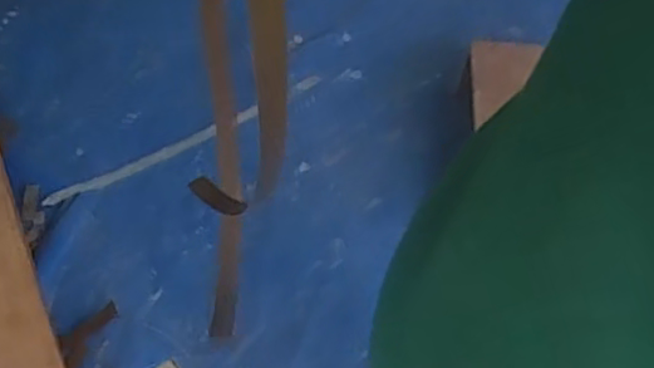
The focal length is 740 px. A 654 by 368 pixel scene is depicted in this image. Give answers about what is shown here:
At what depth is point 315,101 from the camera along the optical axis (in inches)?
65.44

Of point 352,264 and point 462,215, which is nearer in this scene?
point 462,215

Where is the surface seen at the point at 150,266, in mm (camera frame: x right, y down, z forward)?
(-356, 167, 1454)

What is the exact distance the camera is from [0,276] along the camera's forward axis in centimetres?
74.9

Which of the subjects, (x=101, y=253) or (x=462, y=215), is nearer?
(x=462, y=215)

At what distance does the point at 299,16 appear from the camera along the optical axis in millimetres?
1749

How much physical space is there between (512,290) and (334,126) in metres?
1.36

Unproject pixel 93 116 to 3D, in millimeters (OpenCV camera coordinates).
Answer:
(-530, -153, 1615)

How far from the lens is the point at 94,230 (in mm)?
1466

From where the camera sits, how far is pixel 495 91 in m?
1.51

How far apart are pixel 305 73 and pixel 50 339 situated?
1093 mm

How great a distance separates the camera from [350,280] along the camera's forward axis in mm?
1457

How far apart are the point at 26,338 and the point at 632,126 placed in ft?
2.07

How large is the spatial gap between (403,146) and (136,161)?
1.862ft

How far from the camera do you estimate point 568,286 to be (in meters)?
0.26

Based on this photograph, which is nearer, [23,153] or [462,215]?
[462,215]

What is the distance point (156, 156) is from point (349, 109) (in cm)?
43.3

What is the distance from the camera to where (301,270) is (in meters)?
1.46

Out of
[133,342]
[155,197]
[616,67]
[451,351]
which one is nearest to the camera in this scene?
[616,67]

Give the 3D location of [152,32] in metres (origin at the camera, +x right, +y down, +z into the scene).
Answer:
(-0.423, -0.368, 1.740)

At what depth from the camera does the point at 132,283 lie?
4.697ft

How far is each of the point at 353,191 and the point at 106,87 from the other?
613 mm

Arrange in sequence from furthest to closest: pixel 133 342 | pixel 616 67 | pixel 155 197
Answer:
pixel 155 197 > pixel 133 342 > pixel 616 67
